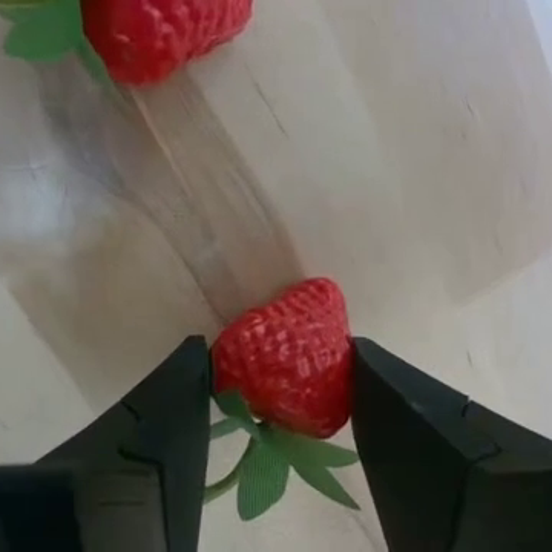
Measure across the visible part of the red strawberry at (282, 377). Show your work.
Real size ≈ 2.8 cm
Edges: (282, 295), (282, 425)
Apparent size = 425 - 295 = 130 px
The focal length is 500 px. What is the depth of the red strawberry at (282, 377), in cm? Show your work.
Distance from the camera = focal length * real size / apparent size = 500 * 2.8 / 130 = 10.8 cm
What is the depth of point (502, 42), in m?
0.11
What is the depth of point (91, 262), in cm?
11.2
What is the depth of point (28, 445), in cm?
11.8
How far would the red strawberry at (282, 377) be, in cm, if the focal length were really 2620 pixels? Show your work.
Distance from the camera = focal length * real size / apparent size = 2620 * 2.8 / 130 = 56.4 cm
